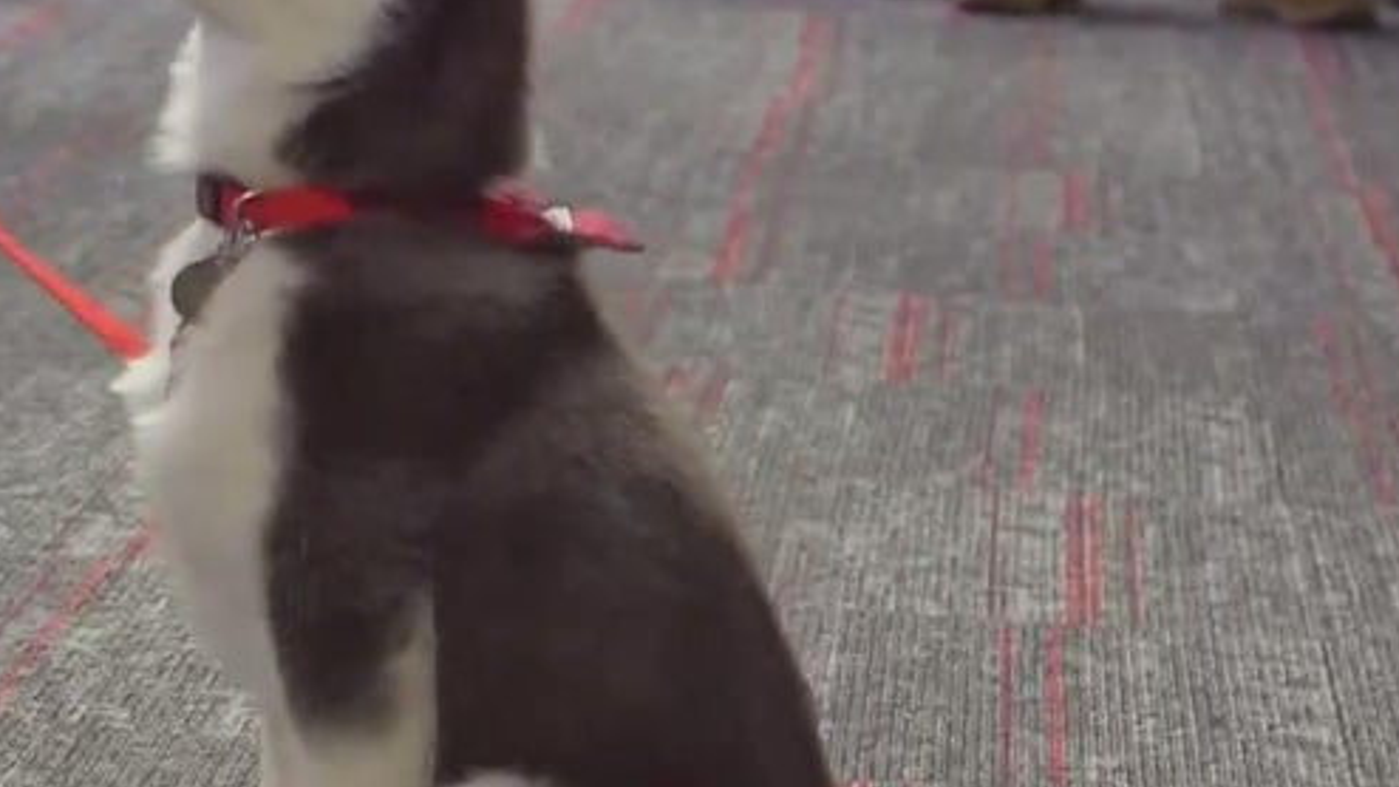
the spot at pixel (x=446, y=474) camera range ... 2.20 metres
depth at the red collar ... 2.24 metres
depth of the husky puppy ... 2.20 metres
